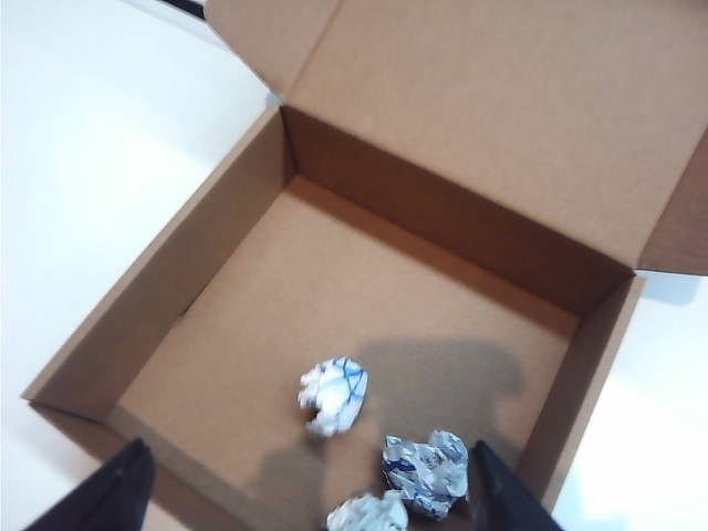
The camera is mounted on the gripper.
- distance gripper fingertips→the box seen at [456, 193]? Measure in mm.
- around 182 mm
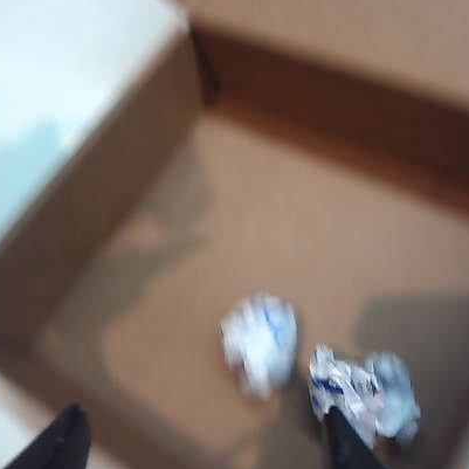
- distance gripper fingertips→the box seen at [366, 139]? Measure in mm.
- around 205 mm
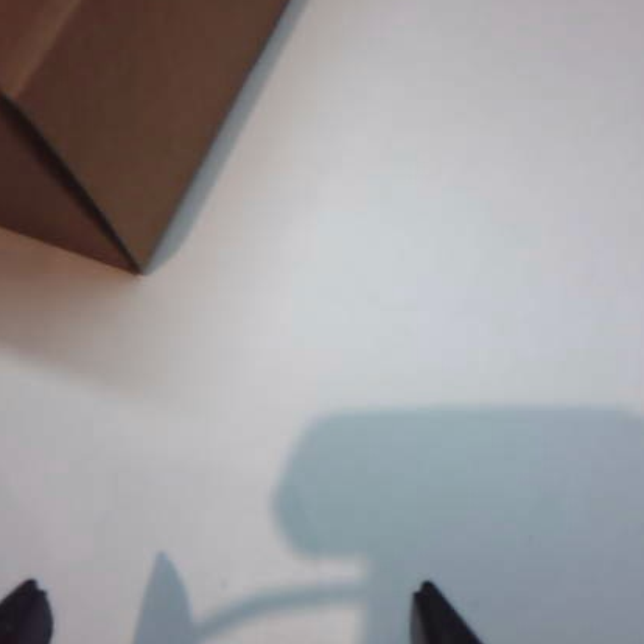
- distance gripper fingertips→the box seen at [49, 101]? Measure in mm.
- around 82 mm
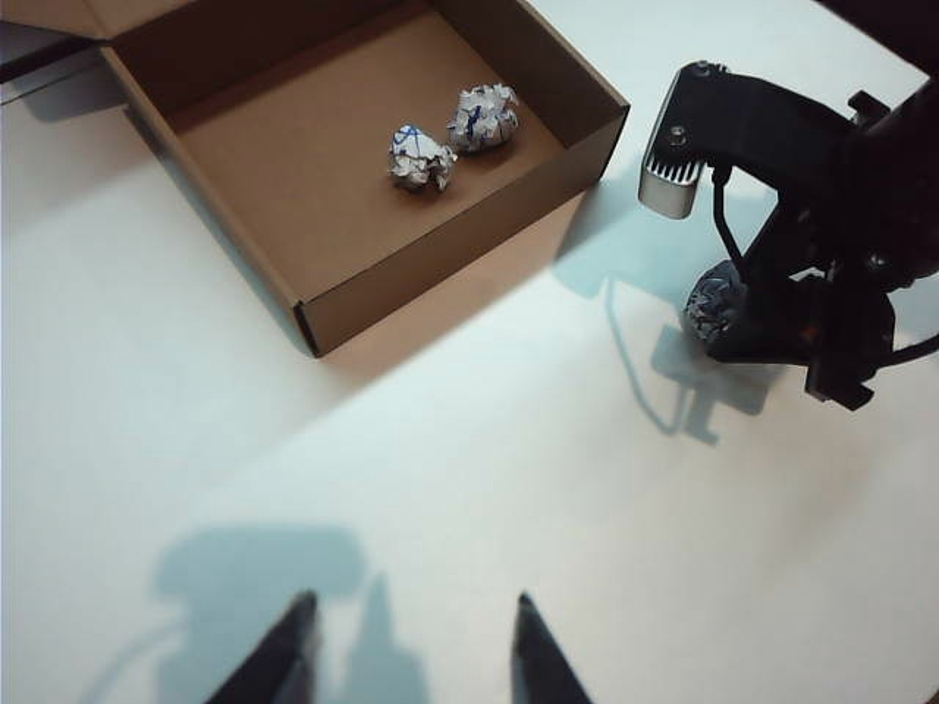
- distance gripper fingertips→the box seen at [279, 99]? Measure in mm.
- around 388 mm
